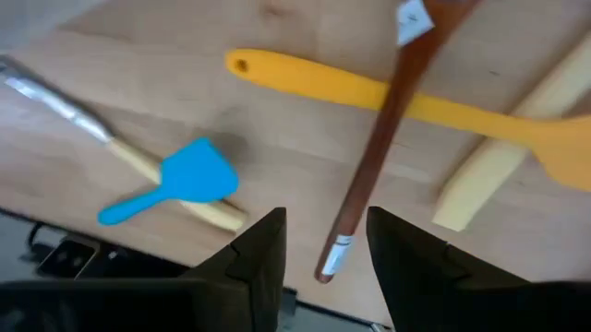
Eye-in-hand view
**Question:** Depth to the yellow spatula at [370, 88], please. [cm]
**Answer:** 12.8 centimetres.

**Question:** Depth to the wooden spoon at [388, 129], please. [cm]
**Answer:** 13.1 centimetres.

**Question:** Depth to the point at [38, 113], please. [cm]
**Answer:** 21.4 centimetres.

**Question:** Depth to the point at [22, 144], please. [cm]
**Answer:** 24.7 centimetres.

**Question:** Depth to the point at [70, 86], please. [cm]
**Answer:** 18.5 centimetres.

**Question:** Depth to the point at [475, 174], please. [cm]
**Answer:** 14.7 centimetres.

